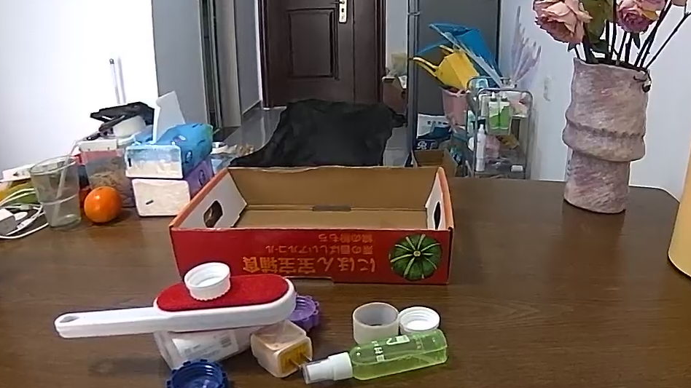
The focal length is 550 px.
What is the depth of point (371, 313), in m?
0.54
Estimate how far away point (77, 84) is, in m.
2.74
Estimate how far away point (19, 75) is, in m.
2.68
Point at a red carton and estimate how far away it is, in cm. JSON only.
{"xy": [400, 231], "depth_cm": 59.3}
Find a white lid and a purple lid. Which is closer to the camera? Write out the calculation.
White lid: pixel (332, 368), depth ≈ 46.3 cm
Purple lid: pixel (307, 316), depth ≈ 53.4 cm
Depths: 46.3 < 53.4
Closer: white lid
